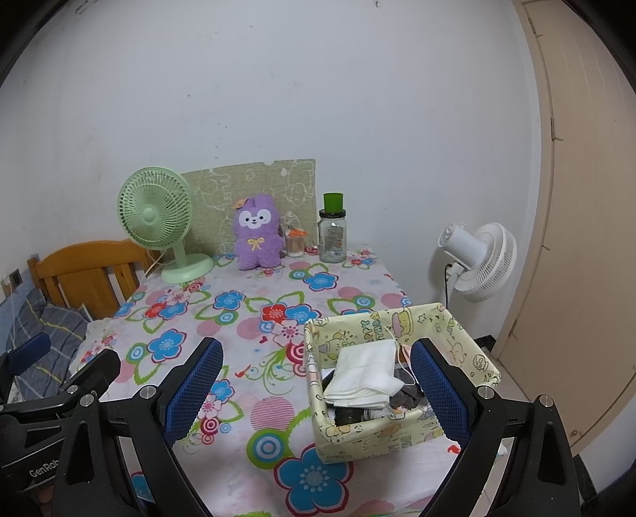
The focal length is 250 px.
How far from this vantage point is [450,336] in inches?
10.98

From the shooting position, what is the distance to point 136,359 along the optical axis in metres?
0.344

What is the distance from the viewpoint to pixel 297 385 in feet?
1.051

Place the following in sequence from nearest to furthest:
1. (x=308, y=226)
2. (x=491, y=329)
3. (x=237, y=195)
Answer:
(x=237, y=195)
(x=308, y=226)
(x=491, y=329)

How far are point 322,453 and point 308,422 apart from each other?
0.275ft

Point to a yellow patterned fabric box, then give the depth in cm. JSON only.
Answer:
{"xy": [465, 350], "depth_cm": 24.7}

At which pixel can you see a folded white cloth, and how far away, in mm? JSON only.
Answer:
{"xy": [366, 374], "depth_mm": 224}

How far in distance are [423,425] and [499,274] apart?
0.615 m

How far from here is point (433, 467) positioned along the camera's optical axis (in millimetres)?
187

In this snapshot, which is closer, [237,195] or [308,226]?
[237,195]

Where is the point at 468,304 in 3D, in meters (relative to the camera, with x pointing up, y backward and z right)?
(-0.154, -1.019, 0.740)

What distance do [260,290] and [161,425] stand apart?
0.516 meters

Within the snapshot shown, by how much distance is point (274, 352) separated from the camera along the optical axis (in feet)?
1.256

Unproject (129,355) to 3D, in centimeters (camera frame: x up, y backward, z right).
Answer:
(-15.8, -35.0, -35.8)

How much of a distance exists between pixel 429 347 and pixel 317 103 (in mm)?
740

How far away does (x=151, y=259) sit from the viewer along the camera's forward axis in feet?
2.317

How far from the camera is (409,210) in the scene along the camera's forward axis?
786 mm

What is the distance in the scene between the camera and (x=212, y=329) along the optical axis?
433mm

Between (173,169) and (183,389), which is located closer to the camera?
(183,389)

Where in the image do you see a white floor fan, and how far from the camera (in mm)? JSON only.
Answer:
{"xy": [481, 259], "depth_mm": 665}
